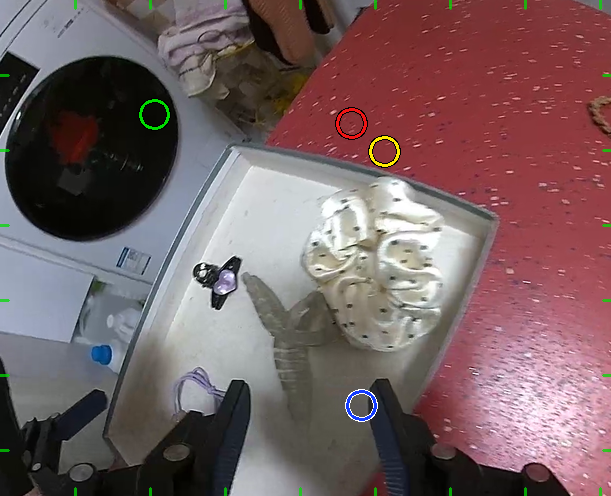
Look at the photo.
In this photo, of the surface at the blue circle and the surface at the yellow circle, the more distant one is the surface at the yellow circle.
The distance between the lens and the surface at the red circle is 0.267 m.
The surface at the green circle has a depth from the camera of 0.801 m.
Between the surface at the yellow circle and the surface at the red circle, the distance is 0.044 m.
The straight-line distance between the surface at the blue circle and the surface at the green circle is 0.900 m.
